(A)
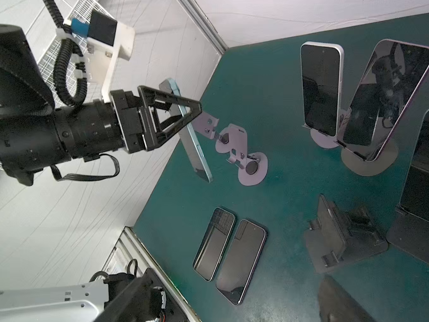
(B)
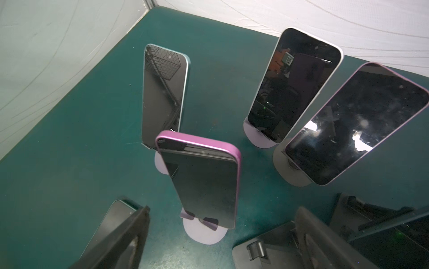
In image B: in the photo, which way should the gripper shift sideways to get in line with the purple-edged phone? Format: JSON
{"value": "right"}
